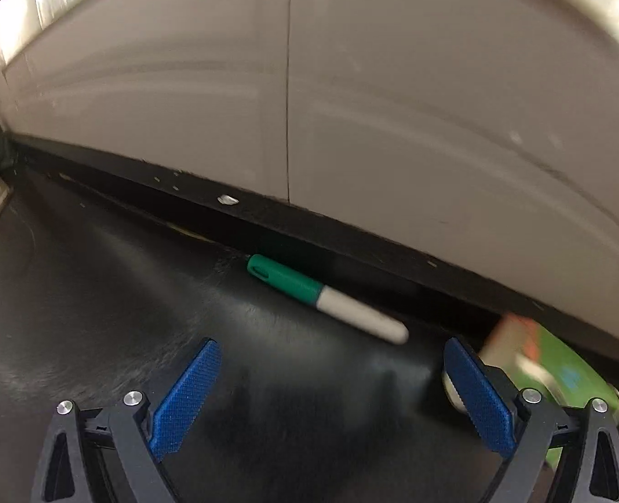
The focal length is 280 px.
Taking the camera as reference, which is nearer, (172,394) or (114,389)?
(172,394)

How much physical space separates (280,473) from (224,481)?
33mm

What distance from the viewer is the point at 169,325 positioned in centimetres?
15.4

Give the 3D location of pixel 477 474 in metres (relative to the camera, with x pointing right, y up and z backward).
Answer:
(0.099, -0.133, -0.106)

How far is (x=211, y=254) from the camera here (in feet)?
0.578

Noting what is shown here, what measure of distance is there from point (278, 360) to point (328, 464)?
0.065 meters

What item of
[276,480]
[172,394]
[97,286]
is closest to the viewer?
[172,394]

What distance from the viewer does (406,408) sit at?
0.131 meters

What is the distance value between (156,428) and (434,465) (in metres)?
0.144

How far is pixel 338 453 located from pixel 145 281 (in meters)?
0.160

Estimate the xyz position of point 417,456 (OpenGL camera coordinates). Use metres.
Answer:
(0.058, -0.113, -0.117)

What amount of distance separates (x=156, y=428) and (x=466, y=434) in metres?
0.161

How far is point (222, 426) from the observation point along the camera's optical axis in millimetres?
127

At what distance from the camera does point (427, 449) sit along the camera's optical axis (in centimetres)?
11.9

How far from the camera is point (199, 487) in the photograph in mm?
107

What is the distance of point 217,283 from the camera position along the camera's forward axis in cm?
16.6

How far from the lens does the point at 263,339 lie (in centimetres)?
15.1

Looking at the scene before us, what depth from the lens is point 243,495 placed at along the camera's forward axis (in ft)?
0.350

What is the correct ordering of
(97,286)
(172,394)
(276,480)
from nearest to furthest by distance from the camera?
(172,394)
(276,480)
(97,286)

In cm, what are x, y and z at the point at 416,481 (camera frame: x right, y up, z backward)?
(5.8, -12.8, -10.9)

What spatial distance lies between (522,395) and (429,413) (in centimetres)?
8.5

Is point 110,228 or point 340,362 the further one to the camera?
point 110,228
